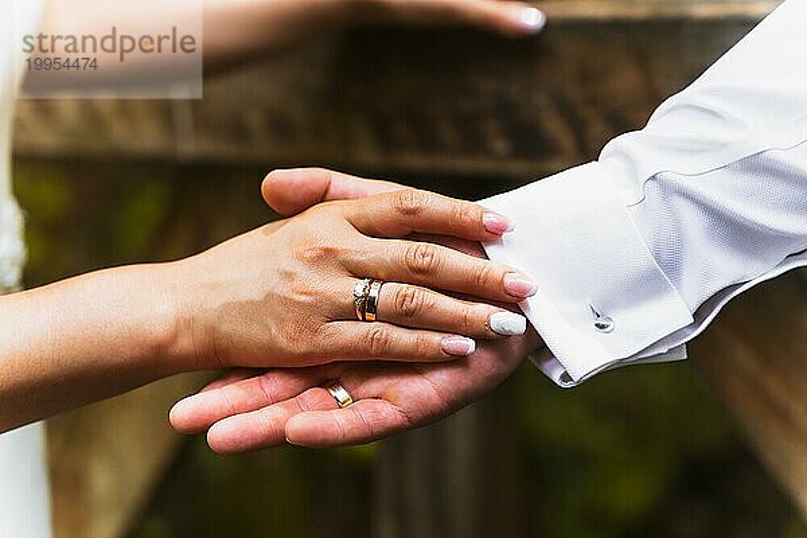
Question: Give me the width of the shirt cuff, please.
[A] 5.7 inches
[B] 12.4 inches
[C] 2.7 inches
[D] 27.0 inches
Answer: [C] 2.7 inches

